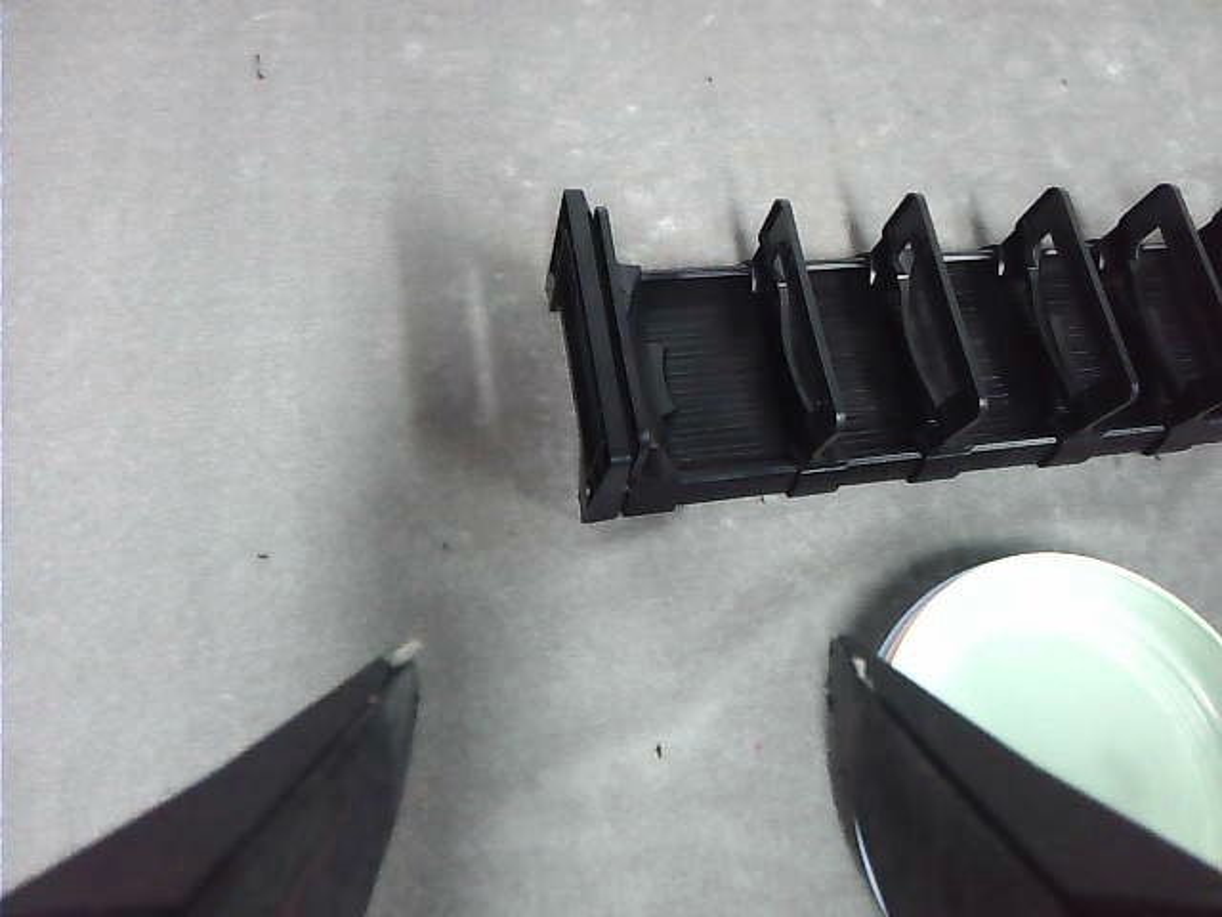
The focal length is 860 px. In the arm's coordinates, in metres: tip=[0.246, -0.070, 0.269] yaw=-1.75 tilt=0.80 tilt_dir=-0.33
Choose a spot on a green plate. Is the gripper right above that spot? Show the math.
Green plate: at (1072, 669)
Spot straight below the gripper: (534, 790)
Gap right in the image ~ 0.246 m
Gap up in the image ~ 0.054 m
Image right, in the arm's axes = (cos(yaw), sin(yaw)) = (cos(-1.75), sin(-1.75)) = (-0.178, -0.984)
Image up, in the arm's axes = (-sin(yaw), cos(yaw)) = (0.984, -0.178)
Move = gap right * image right + gap up * image up = 0.246 * (-0.178, -0.984) + 0.054 * (0.984, -0.178) = (0.009, -0.252) m
Goal = tip + move = (0.246, -0.070) + (0.009, -0.252) = (0.255, -0.322) m
Length of the move = sqrt(0.009**2 + (-0.252)**2) = 0.252 m
Lined up (within 0.02 m)? 0.252 >= 0.02, so no
